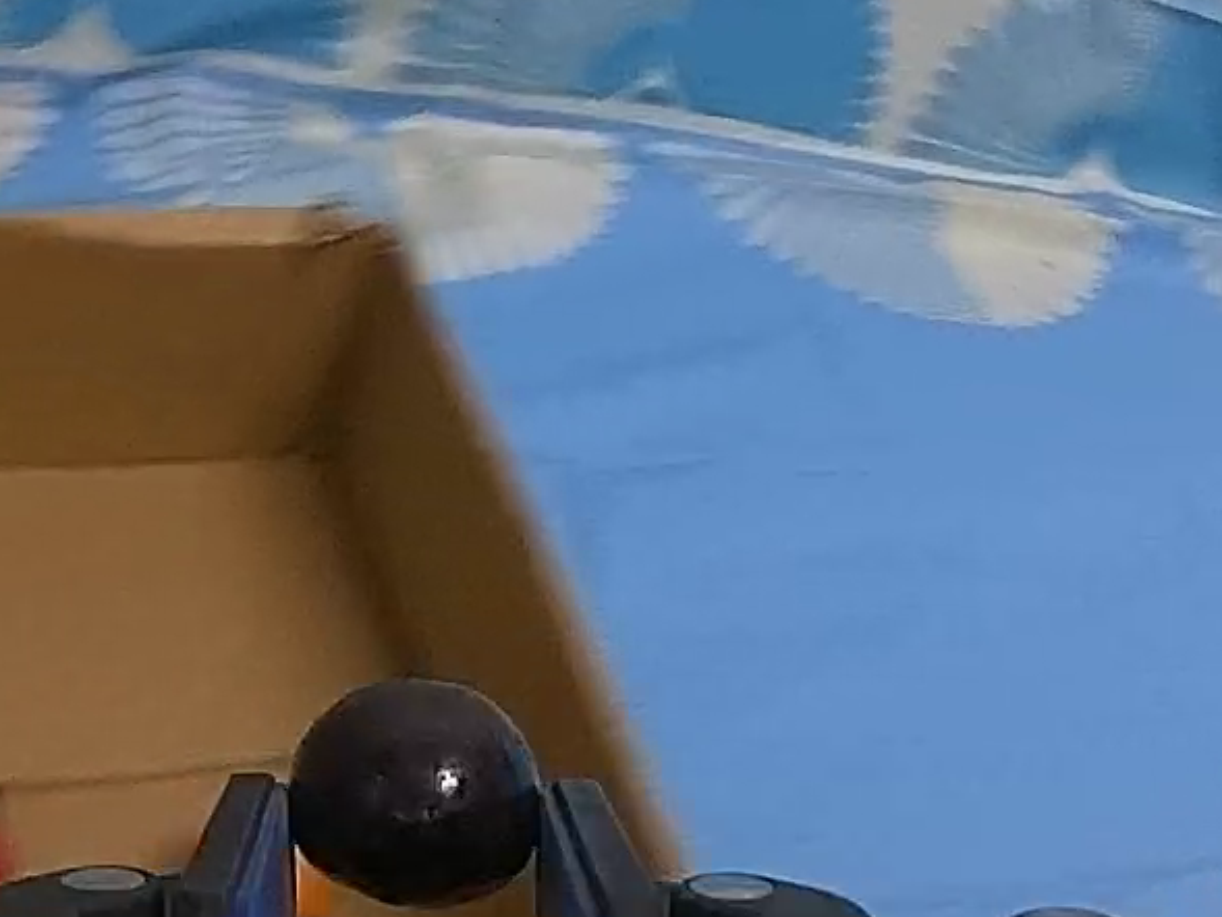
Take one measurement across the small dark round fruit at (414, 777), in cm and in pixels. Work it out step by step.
Physical span ≈ 2.2 cm
Edge pixels: (414, 679), (414, 905)
Span in the image = 905 - 679 = 226 px
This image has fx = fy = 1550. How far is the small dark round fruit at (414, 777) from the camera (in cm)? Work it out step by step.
Distance from the camera = focal length × physical span / span in the image = 1550 × 2.2 / 226 = 15.1 cm
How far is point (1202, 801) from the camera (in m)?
0.532
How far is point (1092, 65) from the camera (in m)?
0.832
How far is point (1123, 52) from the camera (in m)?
0.829
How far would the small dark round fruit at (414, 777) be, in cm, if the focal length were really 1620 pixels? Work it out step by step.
Distance from the camera = focal length × physical span / span in the image = 1620 × 2.2 / 226 = 15.8 cm
